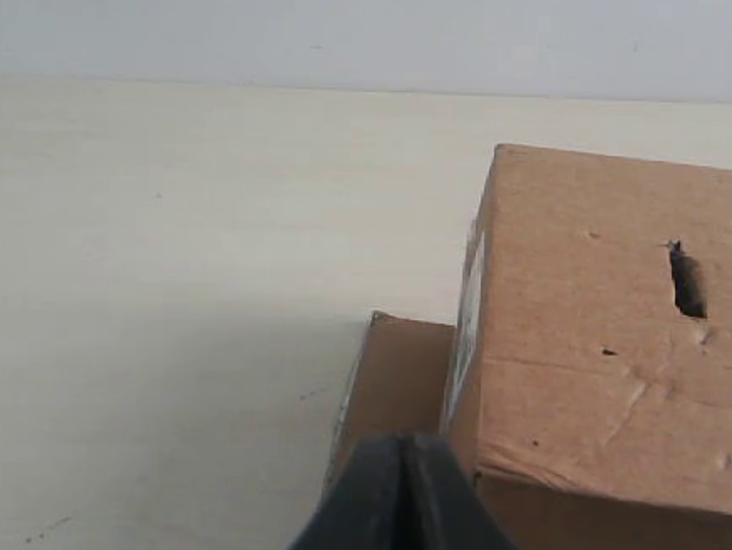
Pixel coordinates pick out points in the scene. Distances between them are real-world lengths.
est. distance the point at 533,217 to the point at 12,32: 49.5 cm
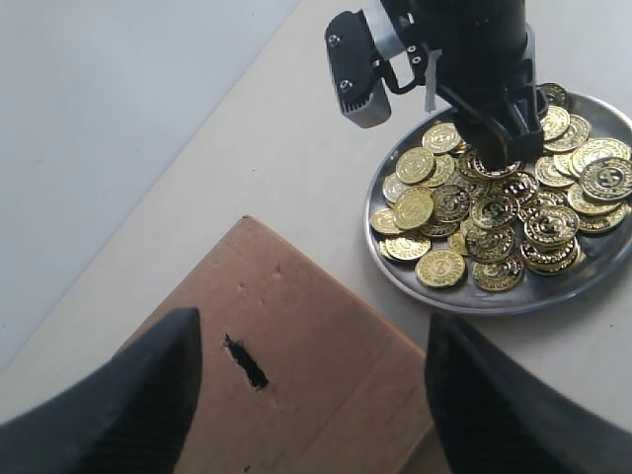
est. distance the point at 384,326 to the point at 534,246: 15.1 cm
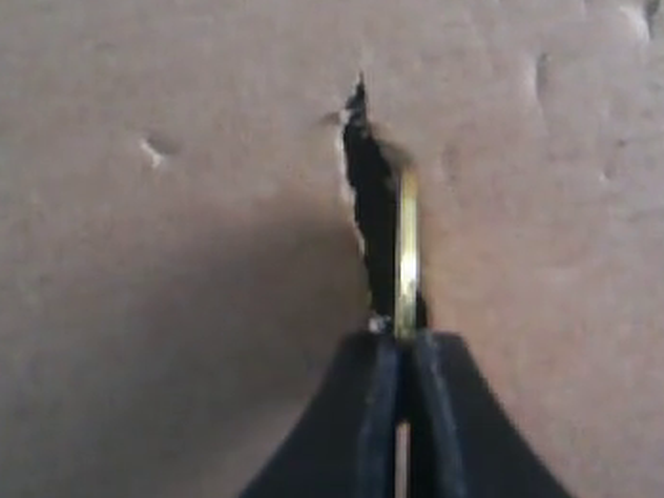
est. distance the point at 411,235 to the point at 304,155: 2.1 cm
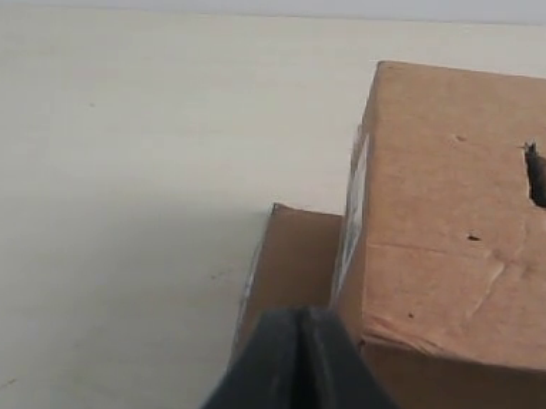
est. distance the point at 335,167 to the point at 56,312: 20.2 cm
